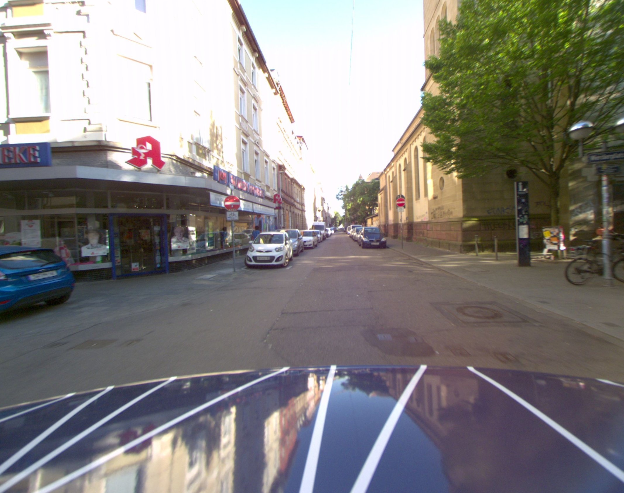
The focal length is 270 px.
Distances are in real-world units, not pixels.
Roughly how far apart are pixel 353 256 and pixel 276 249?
460 cm

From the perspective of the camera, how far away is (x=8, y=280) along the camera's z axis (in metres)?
5.53

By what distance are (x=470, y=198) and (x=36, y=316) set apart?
598 inches

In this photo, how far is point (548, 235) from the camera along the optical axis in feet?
30.7

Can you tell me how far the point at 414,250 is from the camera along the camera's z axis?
14.5m

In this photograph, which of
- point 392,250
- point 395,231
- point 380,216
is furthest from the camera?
point 380,216

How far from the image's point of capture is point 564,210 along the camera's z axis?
11.1 m

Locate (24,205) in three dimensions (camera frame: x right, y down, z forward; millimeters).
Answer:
(-10578, -1573, 10809)

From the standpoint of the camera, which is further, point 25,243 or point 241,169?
point 241,169

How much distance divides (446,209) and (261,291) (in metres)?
11.5

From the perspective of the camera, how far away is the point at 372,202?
212 ft

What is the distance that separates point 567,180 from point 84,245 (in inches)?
737

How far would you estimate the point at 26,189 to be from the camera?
8120mm

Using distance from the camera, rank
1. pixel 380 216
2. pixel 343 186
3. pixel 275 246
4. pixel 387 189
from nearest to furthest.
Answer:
pixel 275 246 < pixel 387 189 < pixel 380 216 < pixel 343 186

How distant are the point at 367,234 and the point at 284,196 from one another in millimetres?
12710

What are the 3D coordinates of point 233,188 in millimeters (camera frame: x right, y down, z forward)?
(-3249, -2487, 11505)

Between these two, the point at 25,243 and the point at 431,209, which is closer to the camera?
the point at 25,243

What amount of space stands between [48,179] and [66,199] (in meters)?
3.50

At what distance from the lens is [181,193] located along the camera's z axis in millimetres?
9491

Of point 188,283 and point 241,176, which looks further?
point 241,176

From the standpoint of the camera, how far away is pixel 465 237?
39.8ft

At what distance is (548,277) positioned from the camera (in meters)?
6.66

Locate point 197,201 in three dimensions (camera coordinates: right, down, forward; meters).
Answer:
(-4.81, -1.96, 11.83)
